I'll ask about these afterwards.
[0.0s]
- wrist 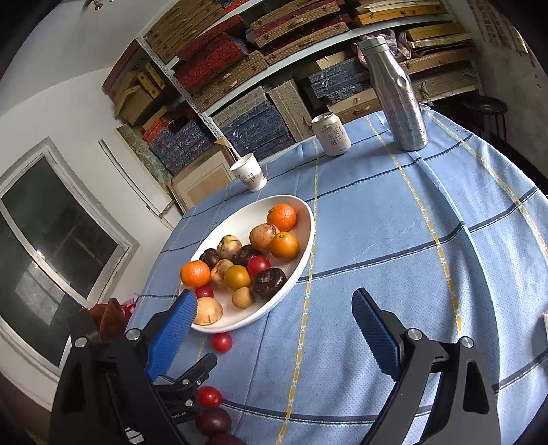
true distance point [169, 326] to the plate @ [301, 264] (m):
0.164
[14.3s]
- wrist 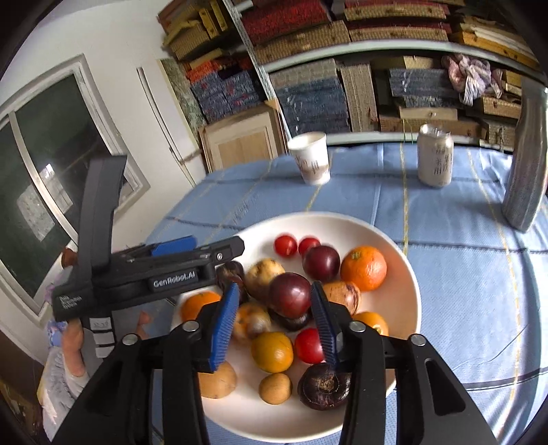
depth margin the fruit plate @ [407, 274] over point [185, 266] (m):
0.036
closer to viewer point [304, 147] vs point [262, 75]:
point [304, 147]
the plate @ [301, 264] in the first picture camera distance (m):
0.225
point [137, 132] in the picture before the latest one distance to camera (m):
1.353
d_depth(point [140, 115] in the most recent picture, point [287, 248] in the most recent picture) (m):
0.749
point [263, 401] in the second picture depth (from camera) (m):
0.143
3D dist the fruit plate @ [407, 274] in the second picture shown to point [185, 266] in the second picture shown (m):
0.182
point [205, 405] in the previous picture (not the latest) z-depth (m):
0.166
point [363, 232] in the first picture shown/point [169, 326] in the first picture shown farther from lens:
point [363, 232] in the first picture shown
